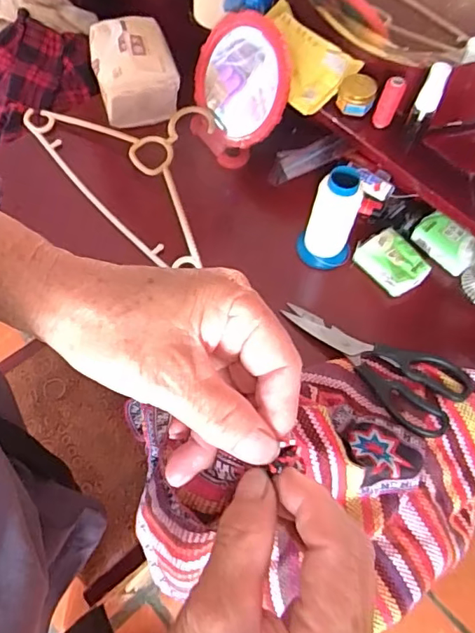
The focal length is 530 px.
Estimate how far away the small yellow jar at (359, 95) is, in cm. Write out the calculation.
Endpoints: (356, 73), (356, 117)
Actual size ≈ 4.9 cm
Apparent size = 117 − 73 = 44 px
Depth = focal length × actual size ÷ apparent size = 530 × 4.9 ÷ 44 = 59.0 cm
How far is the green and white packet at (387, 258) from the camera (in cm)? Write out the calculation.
Endpoints: (367, 240), (418, 286)
Actual size ≈ 7.9 cm
Apparent size = √((418 − 367)² + (286 − 240)²) = 69 px
Depth = focal length × actual size ÷ apparent size = 530 × 7.9 ÷ 69 = 60.7 cm
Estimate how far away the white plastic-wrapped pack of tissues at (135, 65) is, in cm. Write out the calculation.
Endpoints: (134, 16), (134, 128)
Actual size ≈ 15.4 cm
Apparent size = 128 − 16 = 112 px
Depth = focal length × actual size ÷ apparent size = 530 × 15.4 ÷ 112 = 72.9 cm
